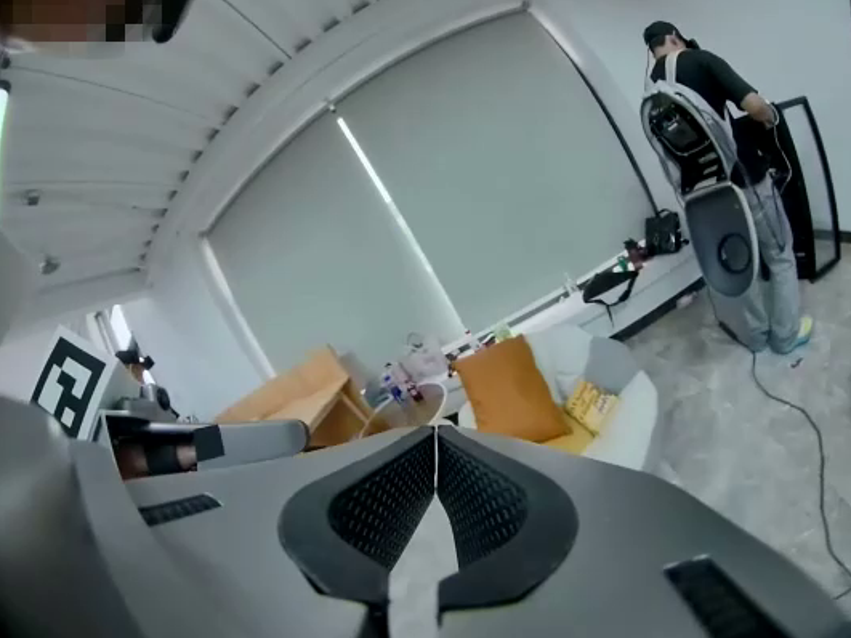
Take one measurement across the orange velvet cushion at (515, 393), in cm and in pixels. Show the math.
Actual size ≈ 33.9 cm
Endpoints: (472, 410), (545, 383)
Size in pixels = √((545 - 472)² + (410 - 383)²) = 78 px
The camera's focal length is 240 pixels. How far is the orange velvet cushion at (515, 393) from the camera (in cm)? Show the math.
Depth = focal length × actual size / size in pixels = 240 × 33.9 / 78 = 104.3 cm
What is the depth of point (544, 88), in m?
1.327
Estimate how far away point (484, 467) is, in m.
0.075
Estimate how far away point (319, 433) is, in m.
1.590
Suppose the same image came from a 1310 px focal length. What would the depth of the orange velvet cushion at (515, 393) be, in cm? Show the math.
Depth = focal length × actual size / size in pixels = 1310 × 33.9 / 78 = 569.3 cm
